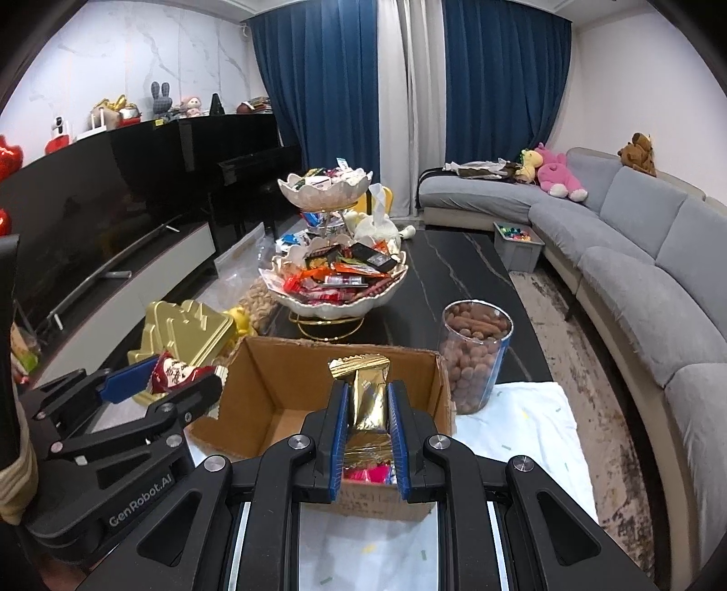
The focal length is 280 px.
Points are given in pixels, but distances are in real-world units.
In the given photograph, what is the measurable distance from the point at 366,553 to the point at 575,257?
4.346 ft

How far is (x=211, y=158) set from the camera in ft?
5.053

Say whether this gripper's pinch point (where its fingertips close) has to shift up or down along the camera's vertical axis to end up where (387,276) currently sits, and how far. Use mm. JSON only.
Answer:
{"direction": "up", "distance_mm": 102}

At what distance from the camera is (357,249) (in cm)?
59.7

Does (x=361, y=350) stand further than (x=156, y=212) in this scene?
No

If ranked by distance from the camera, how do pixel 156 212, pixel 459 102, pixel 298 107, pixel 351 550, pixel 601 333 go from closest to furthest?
pixel 351 550 → pixel 601 333 → pixel 156 212 → pixel 459 102 → pixel 298 107

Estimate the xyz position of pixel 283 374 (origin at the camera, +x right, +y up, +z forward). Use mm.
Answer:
(-108, -79, 343)

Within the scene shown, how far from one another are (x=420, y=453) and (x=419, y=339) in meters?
0.465

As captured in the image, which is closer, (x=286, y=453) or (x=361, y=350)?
(x=286, y=453)

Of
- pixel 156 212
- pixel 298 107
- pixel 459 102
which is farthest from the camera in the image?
pixel 298 107

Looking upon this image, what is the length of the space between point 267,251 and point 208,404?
0.544 m

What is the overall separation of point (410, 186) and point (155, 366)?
8.259ft

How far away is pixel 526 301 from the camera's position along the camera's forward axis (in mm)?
1295

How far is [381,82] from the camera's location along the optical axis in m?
1.794

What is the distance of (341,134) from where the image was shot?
2.112 metres

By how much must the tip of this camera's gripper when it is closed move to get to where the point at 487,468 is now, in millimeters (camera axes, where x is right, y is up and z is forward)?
(34, -8, -63)

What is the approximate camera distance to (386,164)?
2231 mm

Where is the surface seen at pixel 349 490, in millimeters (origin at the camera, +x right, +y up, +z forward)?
(-14, -140, 189)

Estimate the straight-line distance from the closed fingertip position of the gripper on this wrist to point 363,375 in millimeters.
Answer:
11

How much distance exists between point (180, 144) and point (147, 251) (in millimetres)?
714

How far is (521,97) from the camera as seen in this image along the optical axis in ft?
5.443

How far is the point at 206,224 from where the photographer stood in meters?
1.451

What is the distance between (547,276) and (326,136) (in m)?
2.125

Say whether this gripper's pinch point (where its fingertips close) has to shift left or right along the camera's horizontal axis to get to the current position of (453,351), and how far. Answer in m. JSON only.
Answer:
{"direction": "right", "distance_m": 0.107}

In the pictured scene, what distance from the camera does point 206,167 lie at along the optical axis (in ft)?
4.433

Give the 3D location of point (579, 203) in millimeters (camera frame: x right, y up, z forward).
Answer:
(1603, 828, 1558)

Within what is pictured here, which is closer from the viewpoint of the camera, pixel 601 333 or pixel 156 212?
pixel 601 333
